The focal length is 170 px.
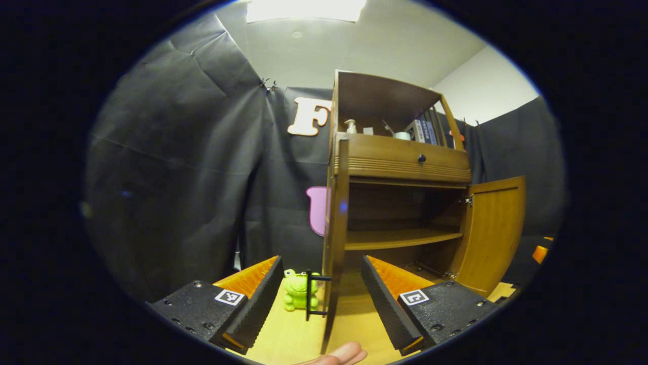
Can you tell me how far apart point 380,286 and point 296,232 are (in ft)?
2.347

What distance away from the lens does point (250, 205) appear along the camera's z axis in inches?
26.26

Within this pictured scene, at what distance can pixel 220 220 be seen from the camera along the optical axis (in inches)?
18.18

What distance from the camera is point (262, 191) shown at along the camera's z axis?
0.748 m

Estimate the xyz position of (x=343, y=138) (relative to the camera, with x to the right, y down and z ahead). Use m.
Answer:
(0.058, -0.152, 0.441)

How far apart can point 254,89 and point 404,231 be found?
1.106 meters

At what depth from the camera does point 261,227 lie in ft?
2.283

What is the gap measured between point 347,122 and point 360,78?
25.2 cm

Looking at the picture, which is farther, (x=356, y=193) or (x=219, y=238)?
(x=356, y=193)

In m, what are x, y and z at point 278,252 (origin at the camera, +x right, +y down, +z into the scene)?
(-0.230, 0.388, 0.742)

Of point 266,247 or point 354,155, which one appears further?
point 266,247

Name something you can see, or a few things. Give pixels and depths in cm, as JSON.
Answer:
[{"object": "small green frog toy", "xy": [298, 291], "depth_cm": 43.5}]

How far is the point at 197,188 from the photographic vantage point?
15.63 inches

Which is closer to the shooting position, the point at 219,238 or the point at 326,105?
the point at 219,238

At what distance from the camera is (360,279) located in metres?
0.638

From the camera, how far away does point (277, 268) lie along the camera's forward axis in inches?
4.93

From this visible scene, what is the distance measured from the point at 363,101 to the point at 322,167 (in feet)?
1.471

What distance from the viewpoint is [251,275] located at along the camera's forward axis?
0.327 ft
